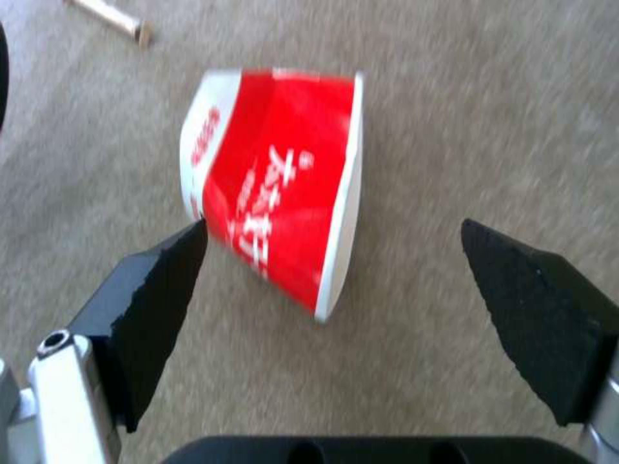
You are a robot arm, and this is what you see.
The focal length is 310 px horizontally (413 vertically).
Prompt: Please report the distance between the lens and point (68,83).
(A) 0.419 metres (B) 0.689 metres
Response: A

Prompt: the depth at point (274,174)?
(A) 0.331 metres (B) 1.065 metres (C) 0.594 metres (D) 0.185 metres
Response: D

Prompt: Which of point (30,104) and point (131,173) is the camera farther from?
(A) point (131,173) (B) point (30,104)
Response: B

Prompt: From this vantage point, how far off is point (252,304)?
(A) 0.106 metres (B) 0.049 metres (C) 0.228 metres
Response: C

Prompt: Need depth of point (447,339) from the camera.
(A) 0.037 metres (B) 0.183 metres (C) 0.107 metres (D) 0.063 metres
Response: B

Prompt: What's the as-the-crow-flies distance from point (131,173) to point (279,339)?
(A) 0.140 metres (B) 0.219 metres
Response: B

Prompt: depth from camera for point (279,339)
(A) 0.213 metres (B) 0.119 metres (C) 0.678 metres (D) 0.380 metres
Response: A

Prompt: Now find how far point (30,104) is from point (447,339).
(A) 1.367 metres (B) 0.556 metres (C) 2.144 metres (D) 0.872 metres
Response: B

